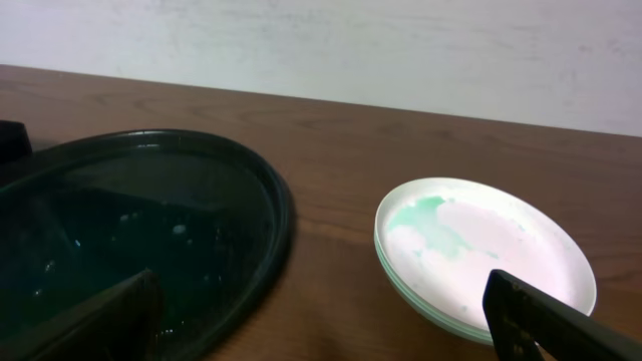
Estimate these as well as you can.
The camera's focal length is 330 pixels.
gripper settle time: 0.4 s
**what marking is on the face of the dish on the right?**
a pale green patch

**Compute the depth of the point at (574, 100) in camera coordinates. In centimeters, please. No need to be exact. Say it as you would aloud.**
fifty-one centimetres

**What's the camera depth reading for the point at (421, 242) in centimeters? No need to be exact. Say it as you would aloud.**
thirty-two centimetres

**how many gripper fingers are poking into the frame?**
two

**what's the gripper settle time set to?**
The gripper settle time is 0.4 s.

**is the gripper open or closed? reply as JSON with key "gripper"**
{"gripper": "open"}

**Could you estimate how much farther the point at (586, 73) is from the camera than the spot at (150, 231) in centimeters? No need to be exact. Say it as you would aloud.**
sixteen centimetres

